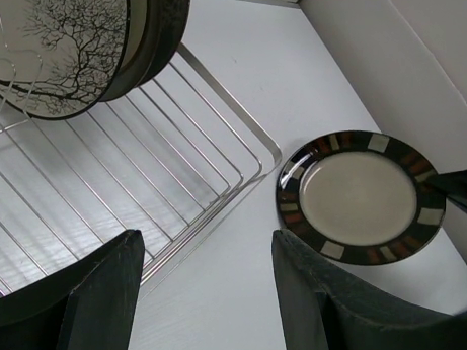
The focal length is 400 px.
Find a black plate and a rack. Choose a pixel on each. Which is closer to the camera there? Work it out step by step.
Black plate: at (424, 227), depth: about 50.2 cm
Rack: at (19, 194), depth: about 38.1 cm
Comparison: 38.1 < 50.2
Closer: rack
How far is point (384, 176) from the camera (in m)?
0.553
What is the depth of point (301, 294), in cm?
9.7
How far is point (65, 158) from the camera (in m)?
0.425
